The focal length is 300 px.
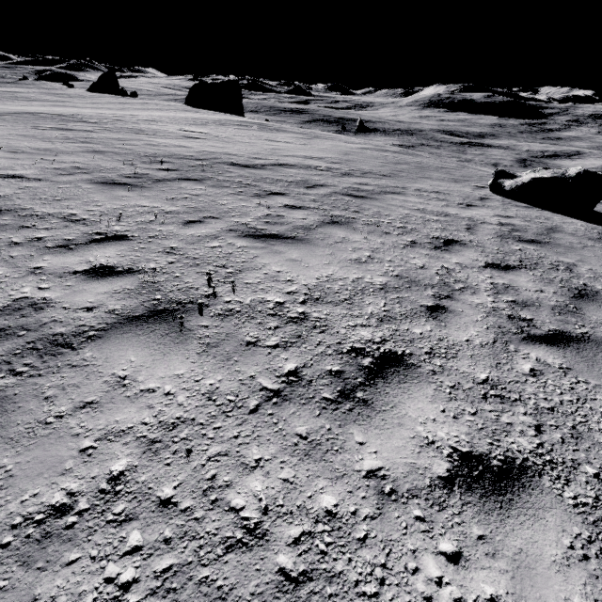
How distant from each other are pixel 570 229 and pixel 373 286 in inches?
284

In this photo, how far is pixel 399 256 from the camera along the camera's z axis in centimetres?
491

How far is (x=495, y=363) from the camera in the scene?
2930 mm

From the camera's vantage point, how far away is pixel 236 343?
274cm

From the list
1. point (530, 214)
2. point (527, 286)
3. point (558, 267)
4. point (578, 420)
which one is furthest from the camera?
point (530, 214)

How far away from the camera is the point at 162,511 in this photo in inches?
62.9

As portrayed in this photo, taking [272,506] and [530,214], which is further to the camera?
[530,214]

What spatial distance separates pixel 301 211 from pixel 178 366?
4.81m

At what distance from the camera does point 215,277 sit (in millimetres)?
3715

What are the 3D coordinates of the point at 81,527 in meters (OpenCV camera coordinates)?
(-1.10, 1.13, 1.51)

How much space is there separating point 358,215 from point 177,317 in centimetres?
488

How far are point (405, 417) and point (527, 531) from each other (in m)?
0.86

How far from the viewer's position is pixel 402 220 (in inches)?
264

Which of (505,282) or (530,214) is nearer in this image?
(505,282)

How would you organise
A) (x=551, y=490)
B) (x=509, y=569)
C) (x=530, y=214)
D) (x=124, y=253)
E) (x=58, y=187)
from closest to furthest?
1. (x=509, y=569)
2. (x=551, y=490)
3. (x=124, y=253)
4. (x=58, y=187)
5. (x=530, y=214)

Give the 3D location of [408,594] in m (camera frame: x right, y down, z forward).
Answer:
(0.51, 1.39, 1.43)

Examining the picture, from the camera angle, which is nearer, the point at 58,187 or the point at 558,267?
the point at 558,267

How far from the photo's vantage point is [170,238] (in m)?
4.55

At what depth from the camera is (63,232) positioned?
4.32m

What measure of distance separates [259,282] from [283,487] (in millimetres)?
2391

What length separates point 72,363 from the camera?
93.7 inches

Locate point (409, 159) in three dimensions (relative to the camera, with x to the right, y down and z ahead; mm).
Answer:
(6249, -8142, 17312)

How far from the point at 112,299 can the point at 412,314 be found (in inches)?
129
